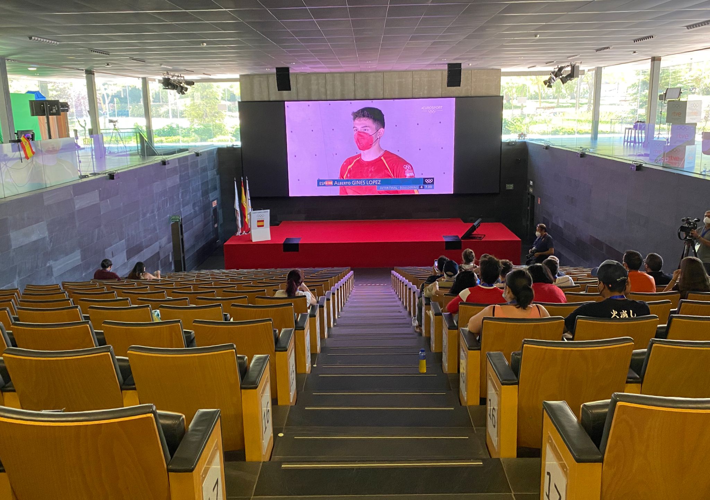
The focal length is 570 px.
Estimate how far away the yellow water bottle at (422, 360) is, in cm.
487.1
